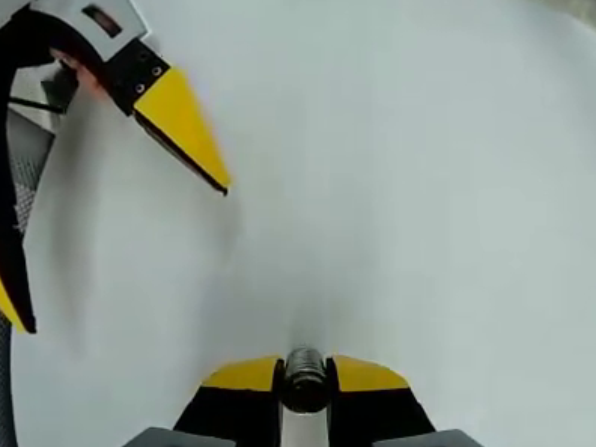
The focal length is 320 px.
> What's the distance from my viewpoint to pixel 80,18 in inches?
3.4 inches
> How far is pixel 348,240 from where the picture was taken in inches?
6.0 inches
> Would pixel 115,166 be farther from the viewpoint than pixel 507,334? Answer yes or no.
yes
